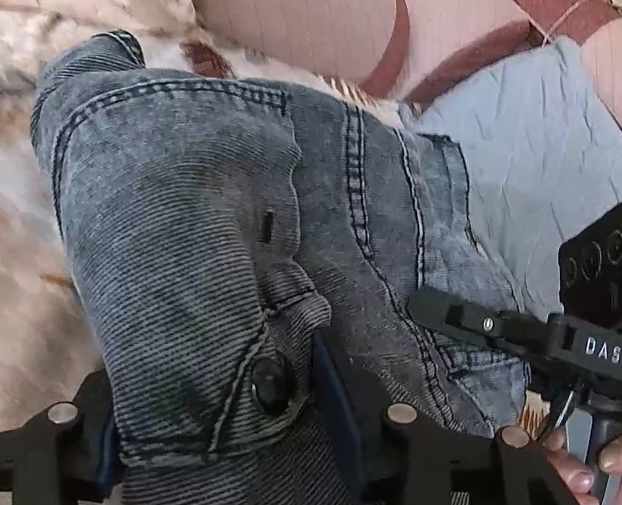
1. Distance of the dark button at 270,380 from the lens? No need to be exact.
Close to 9 cm.
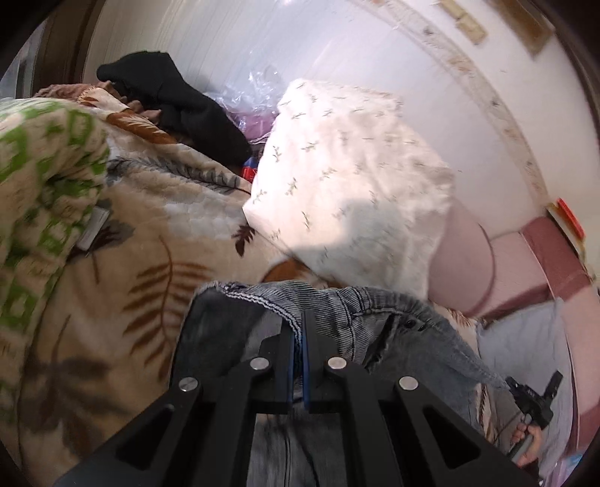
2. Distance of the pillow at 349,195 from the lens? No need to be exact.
Close to 31 cm.
